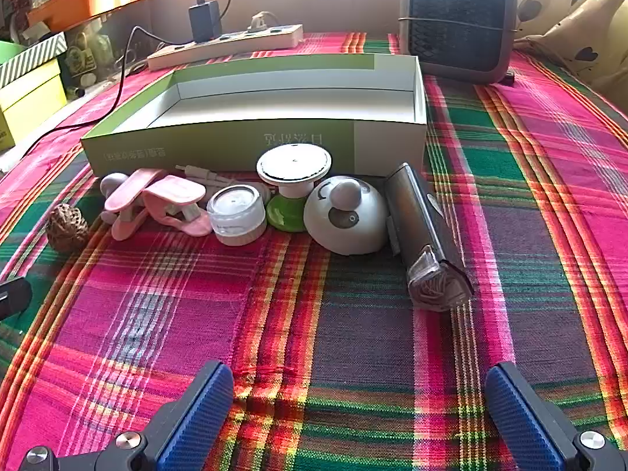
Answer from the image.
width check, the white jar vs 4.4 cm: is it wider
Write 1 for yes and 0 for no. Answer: 0
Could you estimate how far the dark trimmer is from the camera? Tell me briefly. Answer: 13.0 cm.
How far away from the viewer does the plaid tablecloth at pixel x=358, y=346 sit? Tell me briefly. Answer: Roughly 12.8 cm.
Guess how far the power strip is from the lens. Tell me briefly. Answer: 43.1 cm, roughly.
